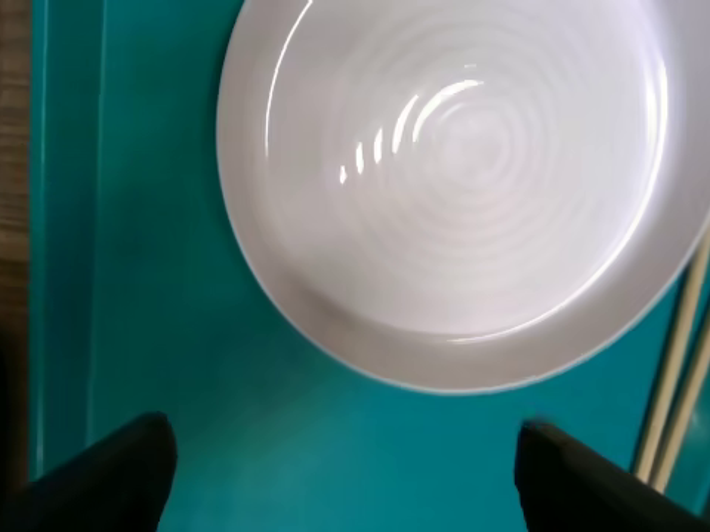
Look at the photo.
**Question:** Seen in this image, does the gripper lie left or right of the white plate seen at (475, 145)?
1) left
2) right
**Answer:** 1

**Question:** So if the white plate seen at (475, 145) were to go to where the teal tray seen at (324, 451) is, what's that move in the camera's left/right, up/down and forward/back?
1) right by 2.3 inches, down by 5.0 inches, forward by 1.2 inches
2) right by 2.3 inches, up by 5.0 inches, forward by 1.2 inches
3) left by 2.3 inches, up by 5.0 inches, forward by 1.2 inches
4) left by 2.3 inches, down by 5.0 inches, forward by 1.2 inches
**Answer:** 4

